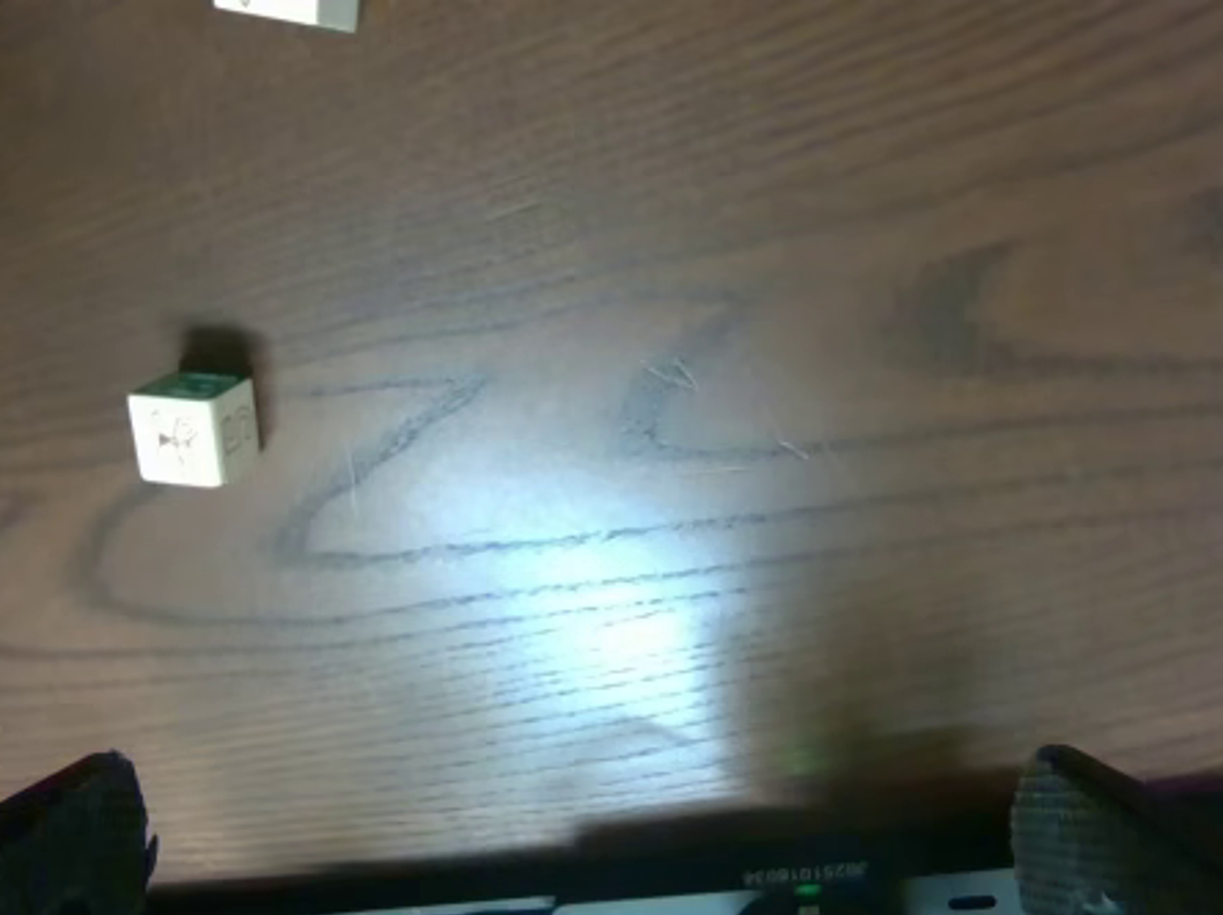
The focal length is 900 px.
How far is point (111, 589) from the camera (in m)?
0.360
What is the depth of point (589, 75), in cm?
25.4
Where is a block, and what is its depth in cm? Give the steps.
Location: (193, 410)
Edges: (134, 437), (254, 422)
Apparent size = sqrt((254 - 134)**2 + (437 - 422)**2) = 121 px
Real size ~ 3.8 cm
Depth = focal length * real size / apparent size = 900 * 3.8 / 121 = 28.3 cm
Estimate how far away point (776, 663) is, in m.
0.318
